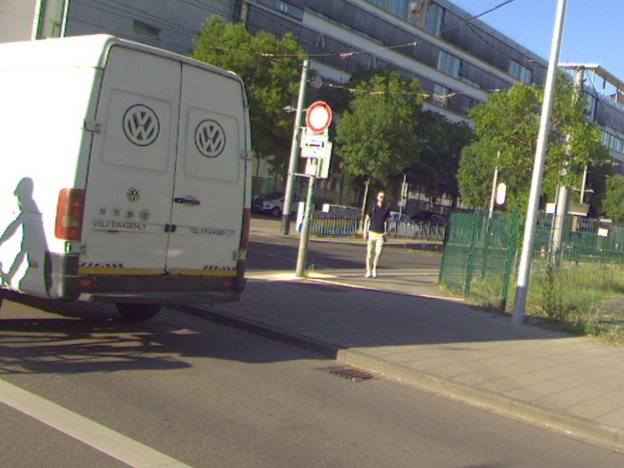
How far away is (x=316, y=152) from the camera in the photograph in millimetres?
14783

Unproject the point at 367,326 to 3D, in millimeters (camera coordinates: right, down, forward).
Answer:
(706, 1122, 9463)

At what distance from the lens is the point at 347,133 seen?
39.5 metres

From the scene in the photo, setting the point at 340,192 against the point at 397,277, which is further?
the point at 340,192

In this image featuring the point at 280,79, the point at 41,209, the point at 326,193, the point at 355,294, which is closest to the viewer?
the point at 41,209

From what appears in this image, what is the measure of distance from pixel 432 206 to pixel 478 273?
202 ft

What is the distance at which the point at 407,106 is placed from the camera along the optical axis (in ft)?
187

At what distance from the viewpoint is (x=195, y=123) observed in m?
6.90

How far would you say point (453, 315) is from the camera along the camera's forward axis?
11.5 m

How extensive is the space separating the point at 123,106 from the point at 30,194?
107 centimetres

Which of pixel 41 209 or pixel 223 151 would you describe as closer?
pixel 41 209

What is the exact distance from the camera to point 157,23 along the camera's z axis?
155 ft

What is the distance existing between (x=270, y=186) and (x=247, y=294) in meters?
1.01

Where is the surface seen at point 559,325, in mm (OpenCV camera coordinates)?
(3814, 1386, 11125)

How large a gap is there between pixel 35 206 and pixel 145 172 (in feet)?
2.94

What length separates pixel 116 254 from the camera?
6191 mm

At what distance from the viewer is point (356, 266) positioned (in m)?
20.5

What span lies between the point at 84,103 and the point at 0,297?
6.02 ft

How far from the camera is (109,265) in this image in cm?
641

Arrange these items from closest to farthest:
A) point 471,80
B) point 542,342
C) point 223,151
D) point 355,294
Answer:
point 223,151 < point 542,342 < point 355,294 < point 471,80

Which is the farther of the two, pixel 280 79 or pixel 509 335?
pixel 280 79

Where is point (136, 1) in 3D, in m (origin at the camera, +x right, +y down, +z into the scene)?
(-9.71, -12.82, 45.70)

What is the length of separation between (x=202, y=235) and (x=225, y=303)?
2.09 feet
